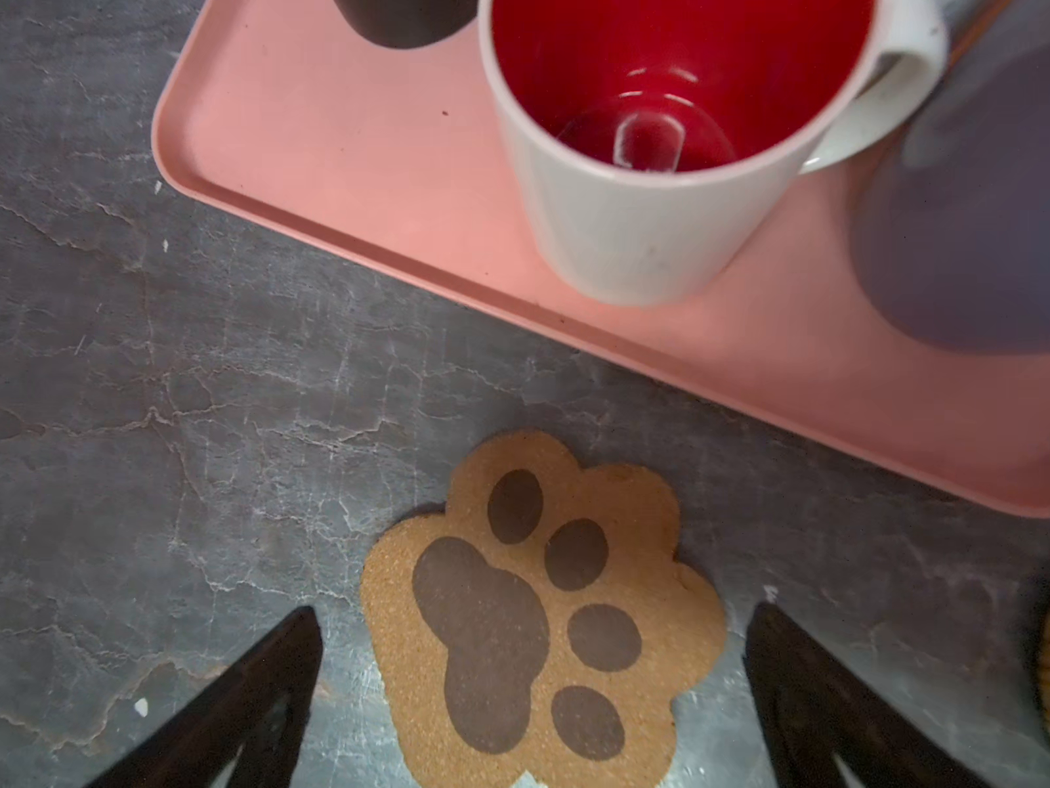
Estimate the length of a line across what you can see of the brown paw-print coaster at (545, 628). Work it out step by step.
Actual size: about 12.9 cm
Opposite edges: (363, 609), (721, 609)
Size in the image = 721 - 363 = 358 px
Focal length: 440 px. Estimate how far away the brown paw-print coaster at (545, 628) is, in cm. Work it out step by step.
Depth = focal length * actual size / size in the image = 440 * 12.9 / 358 = 15.9 cm
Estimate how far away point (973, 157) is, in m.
0.103
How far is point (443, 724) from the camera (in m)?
0.159
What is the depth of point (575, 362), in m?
0.172
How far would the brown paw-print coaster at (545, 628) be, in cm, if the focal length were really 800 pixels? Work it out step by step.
Depth = focal length * actual size / size in the image = 800 * 12.9 / 358 = 28.8 cm
